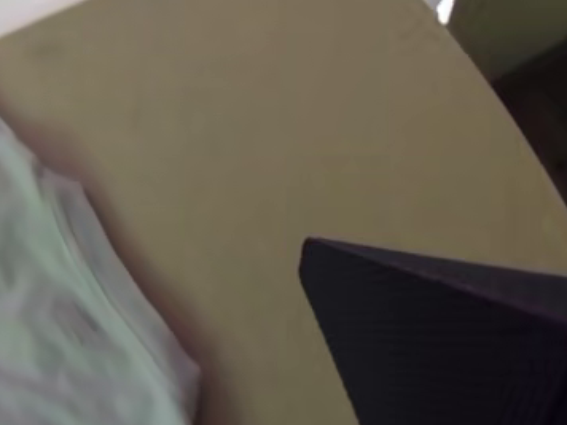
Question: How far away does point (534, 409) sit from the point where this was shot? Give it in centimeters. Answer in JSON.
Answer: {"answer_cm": 5.6}

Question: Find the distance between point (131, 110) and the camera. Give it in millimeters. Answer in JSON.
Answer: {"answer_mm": 400}

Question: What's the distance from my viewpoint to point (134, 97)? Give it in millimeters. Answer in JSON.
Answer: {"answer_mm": 404}

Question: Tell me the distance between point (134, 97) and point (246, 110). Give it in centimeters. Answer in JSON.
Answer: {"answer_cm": 8.8}

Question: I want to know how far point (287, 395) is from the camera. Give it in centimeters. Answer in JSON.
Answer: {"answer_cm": 32.7}

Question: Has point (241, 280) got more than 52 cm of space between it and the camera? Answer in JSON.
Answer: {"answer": false}

